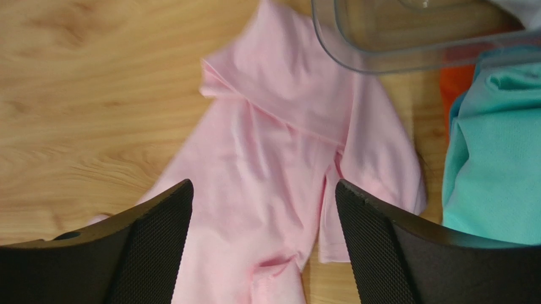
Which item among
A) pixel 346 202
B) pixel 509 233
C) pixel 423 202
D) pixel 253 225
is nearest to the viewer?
pixel 346 202

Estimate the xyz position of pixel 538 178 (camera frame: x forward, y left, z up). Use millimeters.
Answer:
(165, -165, -17)

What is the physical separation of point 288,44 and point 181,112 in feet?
0.498

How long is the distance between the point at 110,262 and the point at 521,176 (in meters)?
0.221

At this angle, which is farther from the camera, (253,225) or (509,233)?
(253,225)

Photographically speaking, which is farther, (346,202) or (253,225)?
(253,225)

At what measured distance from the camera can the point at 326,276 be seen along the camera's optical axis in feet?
0.986

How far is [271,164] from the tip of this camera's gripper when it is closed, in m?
0.158

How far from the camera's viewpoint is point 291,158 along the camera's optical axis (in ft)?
0.980

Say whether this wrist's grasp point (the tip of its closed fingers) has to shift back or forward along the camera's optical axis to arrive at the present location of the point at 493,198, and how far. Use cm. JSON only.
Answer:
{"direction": "forward", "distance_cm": 2.8}

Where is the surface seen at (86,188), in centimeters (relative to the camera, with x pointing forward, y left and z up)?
(40.7, 27.2, -5.6)

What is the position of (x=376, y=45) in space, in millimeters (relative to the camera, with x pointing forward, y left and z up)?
(259, -105, 101)

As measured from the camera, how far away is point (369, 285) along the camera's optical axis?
10.3 cm

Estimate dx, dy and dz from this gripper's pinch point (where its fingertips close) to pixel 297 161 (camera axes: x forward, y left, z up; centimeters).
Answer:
(14.7, -3.4, 0.5)

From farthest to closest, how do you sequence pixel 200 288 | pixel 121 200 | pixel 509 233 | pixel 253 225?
pixel 121 200 → pixel 200 288 → pixel 253 225 → pixel 509 233

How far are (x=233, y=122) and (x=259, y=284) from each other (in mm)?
198

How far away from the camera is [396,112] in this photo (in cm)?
26.0

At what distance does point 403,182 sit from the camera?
263 millimetres

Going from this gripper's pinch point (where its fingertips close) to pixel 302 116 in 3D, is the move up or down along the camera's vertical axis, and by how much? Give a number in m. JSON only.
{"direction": "up", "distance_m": 0.054}

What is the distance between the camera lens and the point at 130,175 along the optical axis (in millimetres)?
376

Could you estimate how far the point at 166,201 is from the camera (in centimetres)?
11.1

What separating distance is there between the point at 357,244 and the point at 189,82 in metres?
0.279

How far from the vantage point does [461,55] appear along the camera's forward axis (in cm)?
22.6

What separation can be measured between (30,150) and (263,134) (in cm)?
40.5

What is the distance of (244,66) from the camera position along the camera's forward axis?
0.998 feet

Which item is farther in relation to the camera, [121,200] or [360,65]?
[121,200]

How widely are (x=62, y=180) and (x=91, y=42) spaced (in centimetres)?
21.8
